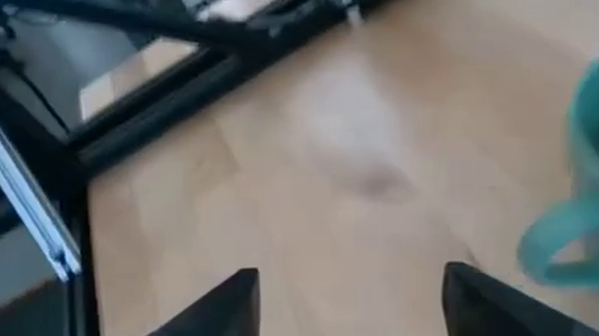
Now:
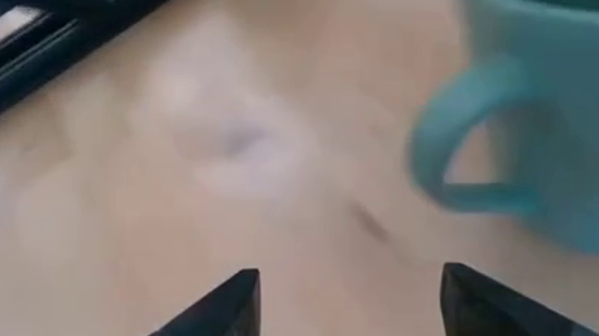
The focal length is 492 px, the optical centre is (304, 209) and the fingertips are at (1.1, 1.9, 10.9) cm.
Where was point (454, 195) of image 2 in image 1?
[555, 275]
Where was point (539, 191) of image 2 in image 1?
out of view
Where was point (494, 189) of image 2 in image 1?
[582, 272]
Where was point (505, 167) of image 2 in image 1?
[592, 255]
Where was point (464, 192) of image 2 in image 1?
[562, 272]
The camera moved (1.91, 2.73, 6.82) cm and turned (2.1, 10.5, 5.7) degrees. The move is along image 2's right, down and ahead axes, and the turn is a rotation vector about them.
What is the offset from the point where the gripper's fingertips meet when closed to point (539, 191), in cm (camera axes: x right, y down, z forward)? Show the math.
Same point in image 1: out of view, so can't triangulate
Estimated depth: about 14.9 cm
Right of the camera = (x - centre x) * depth / focal length = (539 - 304) * 14.9 / 492 = 7.1 cm
Down from the camera = (y - centre y) * depth / focal length = (191 - 209) * 14.9 / 492 = -0.5 cm
Offset = (right, down, depth) - fingertips = (7.1, -0.5, 14.9) - (1.1, 1.9, 10.9) = (6.0, -2.4, 4.0) cm
Between the fingers? no
